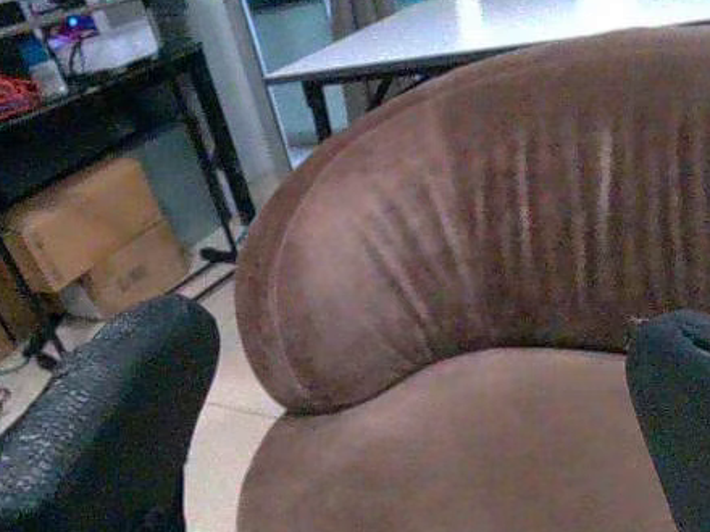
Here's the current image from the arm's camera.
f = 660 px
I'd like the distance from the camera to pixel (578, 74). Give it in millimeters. 790 millimetres
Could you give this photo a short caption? Brown upholstered seat in a room
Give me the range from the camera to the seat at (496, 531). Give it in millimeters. 591 millimetres
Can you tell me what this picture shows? A brown padded seat with a curved, creased backrest sits between two black gripper fingers, with a white-topped table behind it and cardboard boxes under a black table to the left.
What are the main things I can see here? Brown seat, white-topped table, cardboard boxes, black gripper fingers, black-framed table
